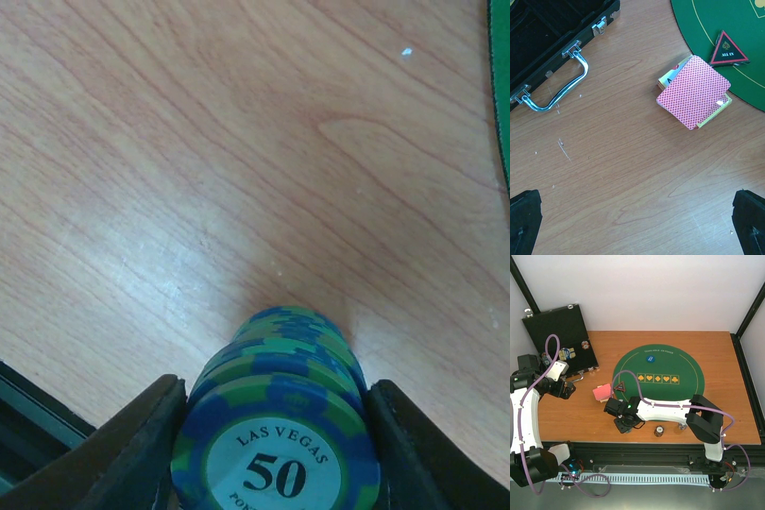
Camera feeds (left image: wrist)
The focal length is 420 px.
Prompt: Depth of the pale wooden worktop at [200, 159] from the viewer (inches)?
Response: about 4.8 in

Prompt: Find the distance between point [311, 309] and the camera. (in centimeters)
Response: about 12.8 cm

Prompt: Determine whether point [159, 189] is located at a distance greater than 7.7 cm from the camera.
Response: yes

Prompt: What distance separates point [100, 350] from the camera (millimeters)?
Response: about 139 mm

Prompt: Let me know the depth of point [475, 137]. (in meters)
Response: about 0.111 m

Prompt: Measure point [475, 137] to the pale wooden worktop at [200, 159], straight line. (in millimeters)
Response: about 78 mm

